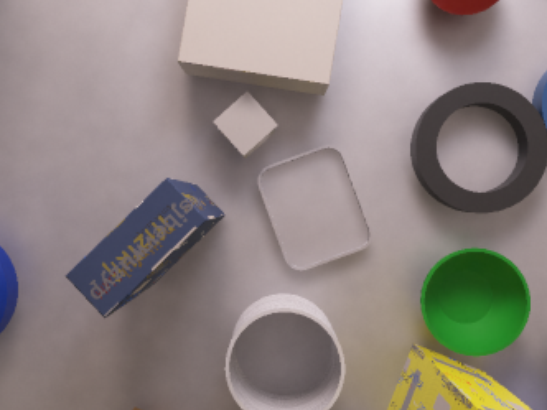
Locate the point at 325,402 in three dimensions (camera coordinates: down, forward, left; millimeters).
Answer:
(153, 565, -40)

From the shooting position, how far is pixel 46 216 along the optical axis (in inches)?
25.21

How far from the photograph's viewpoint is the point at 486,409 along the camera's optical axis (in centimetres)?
45.2

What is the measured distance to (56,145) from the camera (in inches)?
25.20

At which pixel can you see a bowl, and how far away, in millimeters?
(475, 302), 637 millimeters

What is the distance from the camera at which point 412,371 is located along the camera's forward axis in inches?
23.94

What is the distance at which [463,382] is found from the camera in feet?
1.719

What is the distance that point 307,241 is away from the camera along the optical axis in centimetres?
63.7

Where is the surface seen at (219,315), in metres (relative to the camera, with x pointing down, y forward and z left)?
(0.098, 0.641, 0.048)

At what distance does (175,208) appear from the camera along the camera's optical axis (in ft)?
1.510

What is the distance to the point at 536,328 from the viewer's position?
0.641m

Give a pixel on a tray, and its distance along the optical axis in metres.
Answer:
[315, 208], 0.637 metres
